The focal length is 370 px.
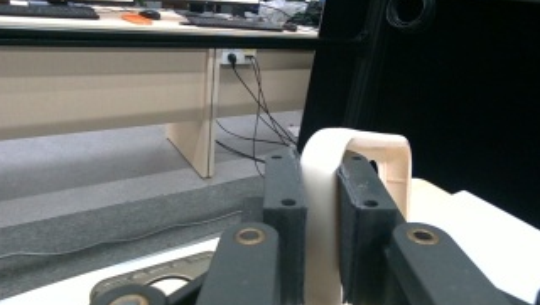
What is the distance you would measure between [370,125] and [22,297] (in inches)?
52.75

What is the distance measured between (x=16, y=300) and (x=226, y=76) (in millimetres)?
1362

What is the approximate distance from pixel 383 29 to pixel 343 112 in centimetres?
37.2

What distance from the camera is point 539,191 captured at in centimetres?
104.2

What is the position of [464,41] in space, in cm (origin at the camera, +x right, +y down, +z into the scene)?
(63.8, -36.5, 117.0)

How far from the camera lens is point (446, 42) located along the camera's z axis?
1.222 metres

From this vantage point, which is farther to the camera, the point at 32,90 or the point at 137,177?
the point at 137,177

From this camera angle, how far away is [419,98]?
4.365ft

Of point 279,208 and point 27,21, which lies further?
point 27,21

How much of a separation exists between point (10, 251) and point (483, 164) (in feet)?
5.475

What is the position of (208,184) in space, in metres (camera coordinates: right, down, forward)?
(-0.307, 0.161, 1.854)

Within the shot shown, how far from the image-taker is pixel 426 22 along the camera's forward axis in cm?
121.4

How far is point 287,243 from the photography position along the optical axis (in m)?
0.081

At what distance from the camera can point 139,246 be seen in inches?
55.82

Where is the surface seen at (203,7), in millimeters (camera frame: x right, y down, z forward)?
(-334, -731, 1855)

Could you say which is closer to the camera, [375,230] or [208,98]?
[375,230]

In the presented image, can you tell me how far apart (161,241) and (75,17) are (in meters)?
0.905

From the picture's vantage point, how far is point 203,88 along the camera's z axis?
1653 millimetres

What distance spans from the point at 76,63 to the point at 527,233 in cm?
146.5

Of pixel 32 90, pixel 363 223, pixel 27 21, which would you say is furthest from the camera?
pixel 32 90

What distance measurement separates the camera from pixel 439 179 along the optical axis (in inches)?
51.74

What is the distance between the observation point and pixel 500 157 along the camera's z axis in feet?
3.682

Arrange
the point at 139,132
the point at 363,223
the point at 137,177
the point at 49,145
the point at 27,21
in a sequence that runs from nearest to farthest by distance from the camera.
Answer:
the point at 363,223 → the point at 27,21 → the point at 137,177 → the point at 49,145 → the point at 139,132
